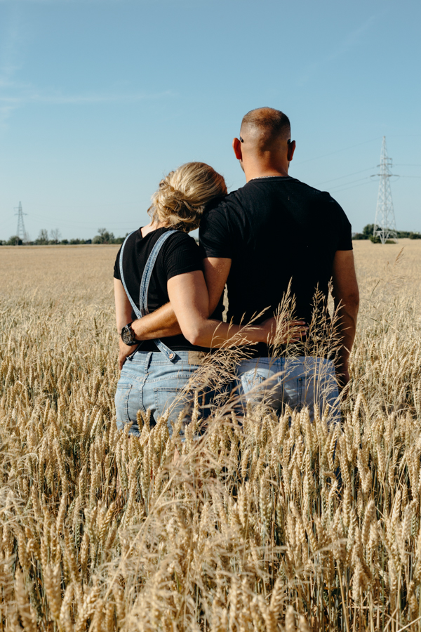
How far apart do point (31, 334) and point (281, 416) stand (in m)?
3.26

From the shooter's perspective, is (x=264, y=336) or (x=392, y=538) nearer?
(x=392, y=538)

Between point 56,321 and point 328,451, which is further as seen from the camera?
point 56,321

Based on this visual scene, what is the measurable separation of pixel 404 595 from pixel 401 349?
2.44 meters

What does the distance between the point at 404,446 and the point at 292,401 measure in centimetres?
56

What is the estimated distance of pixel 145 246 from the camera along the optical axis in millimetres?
2078

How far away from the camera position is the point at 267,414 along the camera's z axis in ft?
6.04

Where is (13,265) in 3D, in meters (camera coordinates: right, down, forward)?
(-14.27, -3.64, 33.06)

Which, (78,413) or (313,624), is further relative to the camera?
(78,413)

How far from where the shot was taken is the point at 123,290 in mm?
2361

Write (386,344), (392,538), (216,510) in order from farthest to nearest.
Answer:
(386,344) > (216,510) > (392,538)

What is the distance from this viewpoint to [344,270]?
2.45m

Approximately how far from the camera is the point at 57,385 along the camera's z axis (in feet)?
9.90

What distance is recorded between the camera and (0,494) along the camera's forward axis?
1287mm

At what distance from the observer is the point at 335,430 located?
170cm

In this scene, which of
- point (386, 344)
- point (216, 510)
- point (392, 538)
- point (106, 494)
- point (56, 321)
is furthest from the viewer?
point (56, 321)

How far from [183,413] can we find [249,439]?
349 mm

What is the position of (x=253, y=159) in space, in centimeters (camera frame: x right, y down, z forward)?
(22, -79, 231)

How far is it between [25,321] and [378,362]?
141 inches

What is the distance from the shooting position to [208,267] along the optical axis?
2.13 metres

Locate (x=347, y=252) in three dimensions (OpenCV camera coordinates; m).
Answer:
(0.73, -0.34, 2.43)

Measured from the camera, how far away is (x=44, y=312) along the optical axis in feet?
21.9

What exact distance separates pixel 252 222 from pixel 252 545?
146 centimetres
